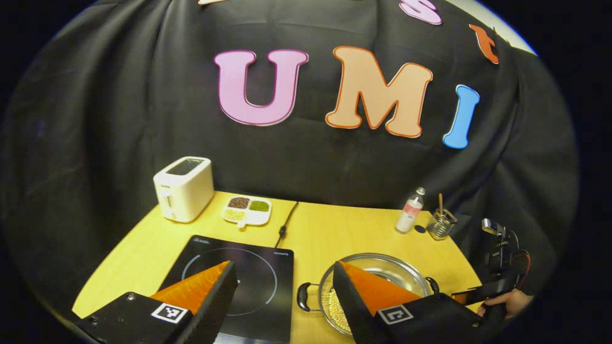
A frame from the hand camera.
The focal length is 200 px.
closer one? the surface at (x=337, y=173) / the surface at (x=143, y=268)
surface at (x=143, y=268)
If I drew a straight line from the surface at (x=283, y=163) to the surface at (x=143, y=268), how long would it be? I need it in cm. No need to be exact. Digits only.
54
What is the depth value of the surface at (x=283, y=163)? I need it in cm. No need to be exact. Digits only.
64
